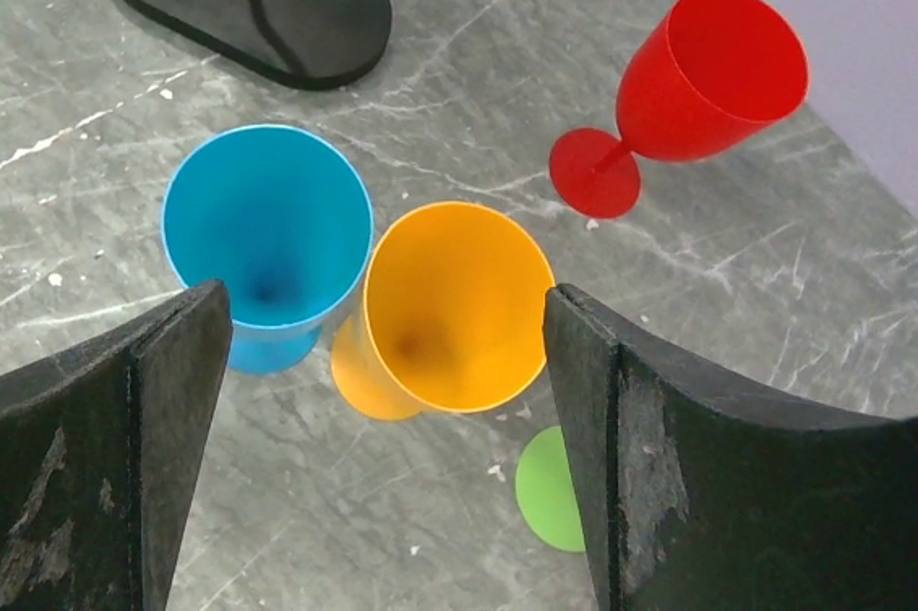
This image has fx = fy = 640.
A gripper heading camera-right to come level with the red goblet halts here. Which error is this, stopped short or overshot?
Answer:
stopped short
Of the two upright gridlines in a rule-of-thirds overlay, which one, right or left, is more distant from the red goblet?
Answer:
left
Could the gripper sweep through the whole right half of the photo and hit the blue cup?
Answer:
no
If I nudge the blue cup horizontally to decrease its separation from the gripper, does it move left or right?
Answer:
right
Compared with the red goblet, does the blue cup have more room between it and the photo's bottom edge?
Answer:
no
